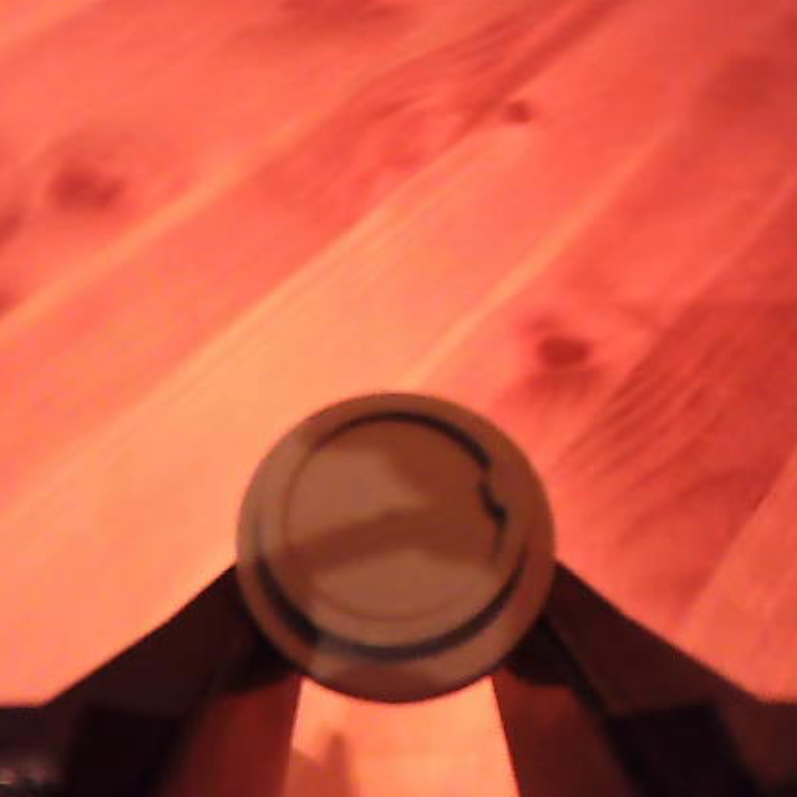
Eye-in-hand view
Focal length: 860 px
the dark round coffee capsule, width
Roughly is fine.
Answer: Roughly 34 mm.
